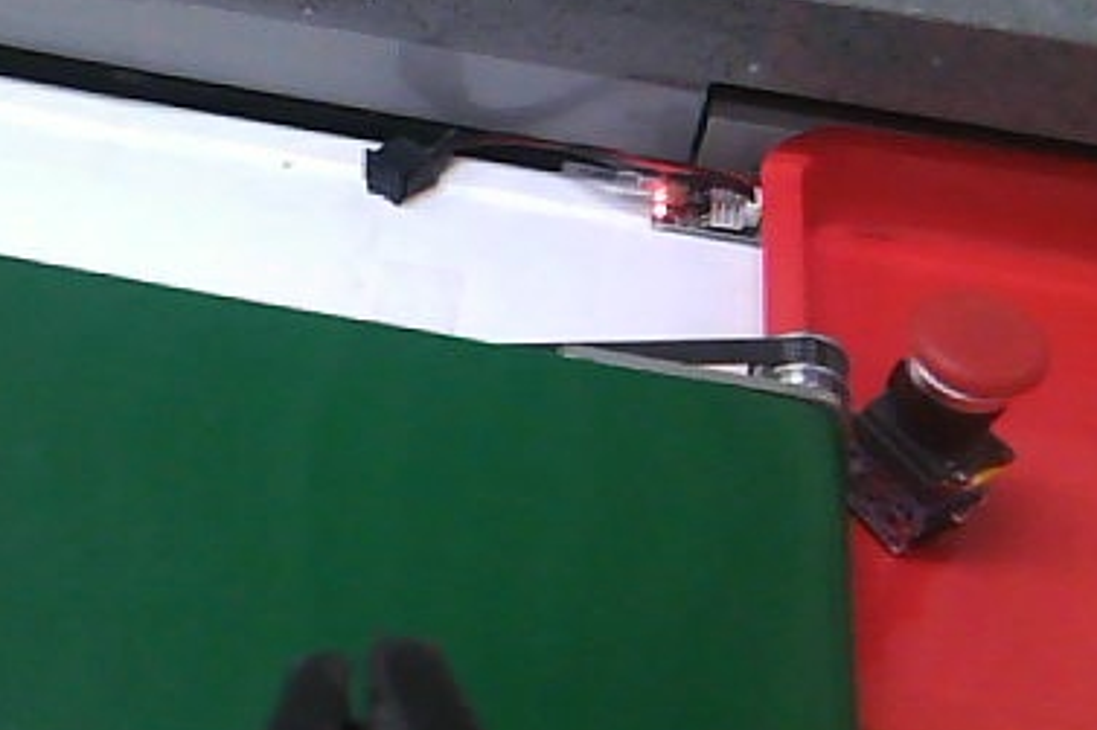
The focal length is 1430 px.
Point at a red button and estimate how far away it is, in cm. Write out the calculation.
Position in the image: (979, 344)
Edges: (912, 346), (1046, 346)
Span in pixels = 1046 - 912 = 134 px
Real span ≈ 3.5 cm
Distance from the camera = focal length * real span / span in pixels = 1430 * 3.5 / 134 = 37.4 cm
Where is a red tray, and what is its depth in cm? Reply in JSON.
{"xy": [1095, 629], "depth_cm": 42.1}
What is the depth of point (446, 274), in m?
0.515
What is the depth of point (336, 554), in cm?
34.1
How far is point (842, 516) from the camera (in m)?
0.360
